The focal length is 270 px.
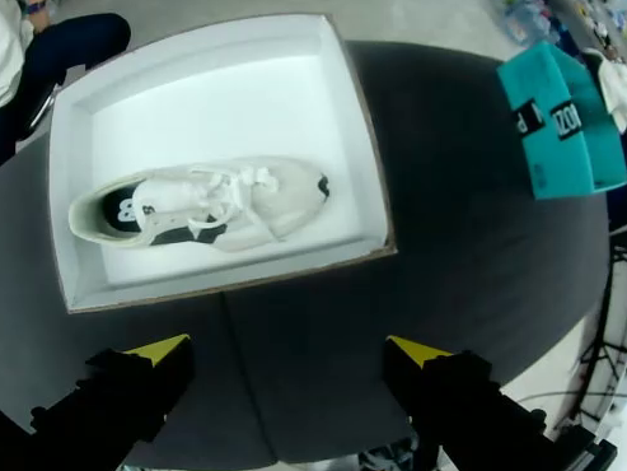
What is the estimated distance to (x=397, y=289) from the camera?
1.203ft

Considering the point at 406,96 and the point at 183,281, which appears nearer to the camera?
the point at 183,281

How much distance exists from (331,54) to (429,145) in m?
0.197

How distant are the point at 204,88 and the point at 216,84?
1.9cm

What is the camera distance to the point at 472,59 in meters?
0.383

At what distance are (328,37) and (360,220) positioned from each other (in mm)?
239

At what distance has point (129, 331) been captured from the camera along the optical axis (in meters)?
0.310

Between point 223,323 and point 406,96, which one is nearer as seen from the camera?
point 223,323

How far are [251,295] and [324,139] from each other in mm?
228

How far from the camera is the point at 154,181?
231 millimetres

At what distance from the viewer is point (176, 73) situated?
0.939 feet

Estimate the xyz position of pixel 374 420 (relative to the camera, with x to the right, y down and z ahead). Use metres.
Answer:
(0.112, 0.316, 0.374)

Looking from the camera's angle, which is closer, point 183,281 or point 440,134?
point 183,281

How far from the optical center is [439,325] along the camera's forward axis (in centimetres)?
38.1

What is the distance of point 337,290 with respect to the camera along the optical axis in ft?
1.160

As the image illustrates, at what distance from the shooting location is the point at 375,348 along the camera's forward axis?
1.200 ft

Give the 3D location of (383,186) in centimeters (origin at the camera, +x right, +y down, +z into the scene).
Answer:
(7.0, -4.8, 25.7)

